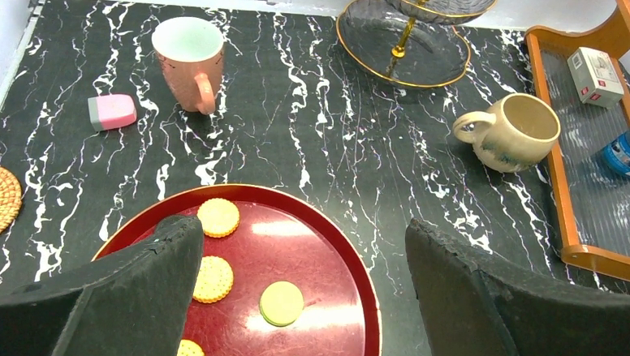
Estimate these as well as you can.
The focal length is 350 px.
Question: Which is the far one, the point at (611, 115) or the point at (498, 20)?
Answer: The point at (498, 20)

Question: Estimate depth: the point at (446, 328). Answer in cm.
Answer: About 10.5 centimeters

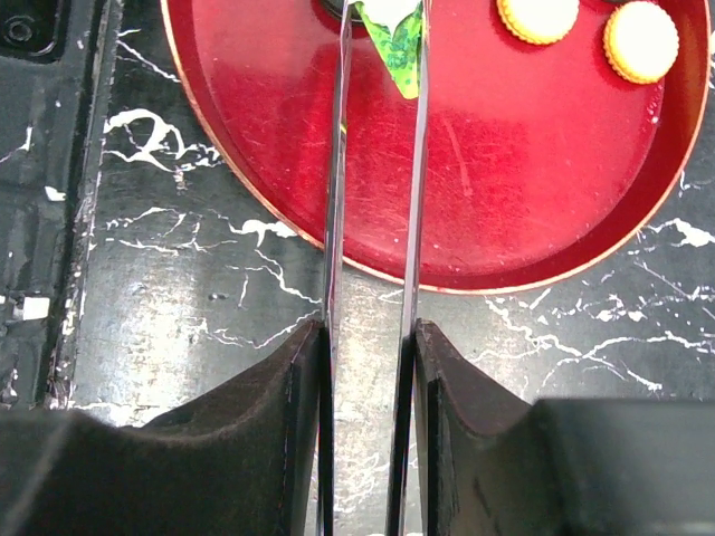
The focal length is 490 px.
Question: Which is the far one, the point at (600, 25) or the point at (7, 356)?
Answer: The point at (600, 25)

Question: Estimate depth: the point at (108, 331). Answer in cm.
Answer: About 23.7 centimeters

